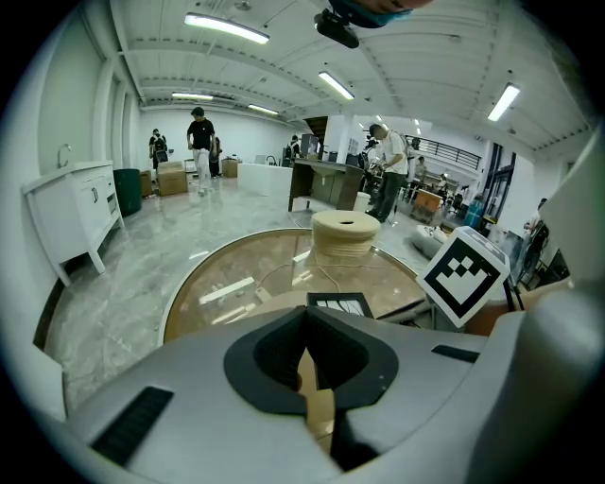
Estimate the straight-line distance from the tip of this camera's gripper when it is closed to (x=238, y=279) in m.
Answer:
0.29

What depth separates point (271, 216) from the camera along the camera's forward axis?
1871 mm

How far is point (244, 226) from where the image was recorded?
5.009 ft

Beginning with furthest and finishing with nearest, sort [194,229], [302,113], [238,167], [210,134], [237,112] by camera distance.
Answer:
[302,113]
[237,112]
[238,167]
[210,134]
[194,229]

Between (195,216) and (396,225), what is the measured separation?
3.29 meters

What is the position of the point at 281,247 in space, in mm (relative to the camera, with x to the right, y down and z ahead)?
(-72, 28, 473)

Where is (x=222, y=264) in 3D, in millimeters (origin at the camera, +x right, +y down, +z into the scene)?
(-206, 65, 338)

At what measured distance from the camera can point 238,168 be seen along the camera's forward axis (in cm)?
338.2

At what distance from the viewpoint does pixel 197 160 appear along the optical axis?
2191mm

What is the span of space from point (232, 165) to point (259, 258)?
574.8 cm

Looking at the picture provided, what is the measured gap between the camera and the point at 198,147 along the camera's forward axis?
2063 mm

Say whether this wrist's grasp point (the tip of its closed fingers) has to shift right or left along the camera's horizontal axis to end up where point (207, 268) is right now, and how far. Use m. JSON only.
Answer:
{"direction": "left", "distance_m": 0.235}

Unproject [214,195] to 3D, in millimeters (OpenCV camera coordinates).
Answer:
(-1764, -871, 2529)

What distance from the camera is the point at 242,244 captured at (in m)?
0.41

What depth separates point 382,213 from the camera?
240.0cm

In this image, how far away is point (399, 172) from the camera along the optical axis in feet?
6.51

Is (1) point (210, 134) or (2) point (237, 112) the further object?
(2) point (237, 112)

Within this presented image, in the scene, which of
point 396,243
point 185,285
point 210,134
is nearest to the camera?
point 185,285

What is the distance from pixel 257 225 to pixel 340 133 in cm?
474.8

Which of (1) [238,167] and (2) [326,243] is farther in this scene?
(1) [238,167]

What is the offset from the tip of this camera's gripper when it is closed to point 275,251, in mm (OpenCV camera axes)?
(-95, -11, 344)

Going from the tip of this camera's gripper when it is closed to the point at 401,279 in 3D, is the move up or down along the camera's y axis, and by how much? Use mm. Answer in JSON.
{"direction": "down", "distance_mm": 72}

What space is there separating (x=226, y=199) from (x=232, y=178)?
3146 mm

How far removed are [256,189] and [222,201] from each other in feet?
3.29

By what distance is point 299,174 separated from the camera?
1.92 metres

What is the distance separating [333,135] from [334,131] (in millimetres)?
147

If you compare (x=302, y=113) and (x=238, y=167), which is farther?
(x=302, y=113)
